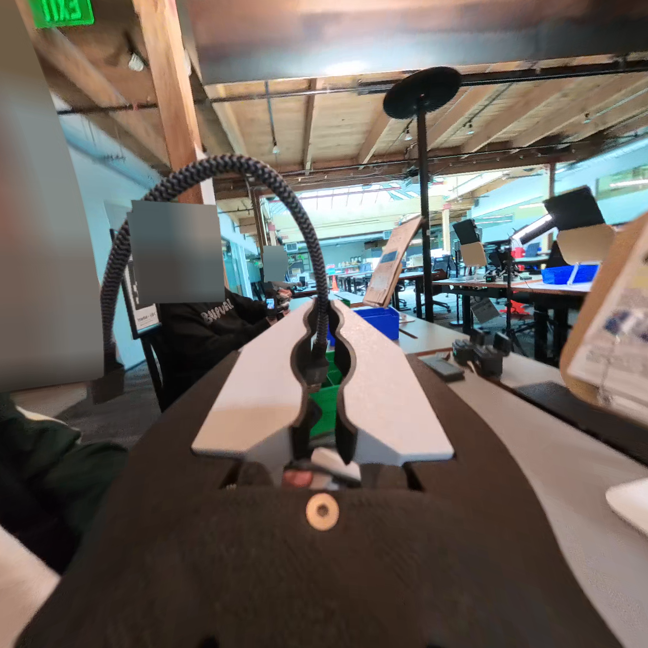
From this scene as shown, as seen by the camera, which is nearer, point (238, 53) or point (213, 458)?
point (213, 458)

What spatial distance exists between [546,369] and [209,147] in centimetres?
595.1

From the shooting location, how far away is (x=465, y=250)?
272.1 centimetres

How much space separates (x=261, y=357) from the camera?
92mm

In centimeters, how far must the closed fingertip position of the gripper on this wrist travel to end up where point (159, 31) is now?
243.8

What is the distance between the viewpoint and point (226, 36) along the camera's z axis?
6.008ft

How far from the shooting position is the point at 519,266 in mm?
4714

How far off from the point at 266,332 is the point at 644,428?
630 millimetres

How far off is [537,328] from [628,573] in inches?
102.23

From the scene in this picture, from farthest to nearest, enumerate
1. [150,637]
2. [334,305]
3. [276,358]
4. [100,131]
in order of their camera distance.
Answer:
[100,131], [334,305], [276,358], [150,637]

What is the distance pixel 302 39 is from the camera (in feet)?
6.190

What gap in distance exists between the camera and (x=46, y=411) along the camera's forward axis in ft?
9.220

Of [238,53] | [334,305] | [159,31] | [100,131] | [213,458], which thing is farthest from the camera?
[100,131]

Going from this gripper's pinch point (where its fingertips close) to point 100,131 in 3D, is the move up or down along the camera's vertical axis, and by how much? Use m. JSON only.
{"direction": "up", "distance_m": 2.765}

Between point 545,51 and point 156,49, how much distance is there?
9.017ft

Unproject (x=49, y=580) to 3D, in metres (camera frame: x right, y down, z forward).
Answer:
(-0.285, 0.267, 0.283)

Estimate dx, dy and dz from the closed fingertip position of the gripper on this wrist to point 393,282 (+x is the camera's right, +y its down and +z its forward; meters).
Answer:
(0.317, -0.176, 1.090)

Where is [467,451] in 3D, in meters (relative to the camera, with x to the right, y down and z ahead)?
(0.034, 0.030, 0.064)

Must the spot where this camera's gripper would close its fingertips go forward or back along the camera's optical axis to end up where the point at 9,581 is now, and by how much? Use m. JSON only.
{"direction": "forward", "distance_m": 0.107}

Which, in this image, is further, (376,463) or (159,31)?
(159,31)

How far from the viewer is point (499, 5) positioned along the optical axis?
1985 mm

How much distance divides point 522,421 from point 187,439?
0.582 m

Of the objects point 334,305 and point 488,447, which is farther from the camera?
point 334,305

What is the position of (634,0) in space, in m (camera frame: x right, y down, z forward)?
(2.364, -2.462, 2.069)

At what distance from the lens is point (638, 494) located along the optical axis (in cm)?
31.5

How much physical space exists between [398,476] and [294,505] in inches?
0.90

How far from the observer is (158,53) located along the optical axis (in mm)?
1617
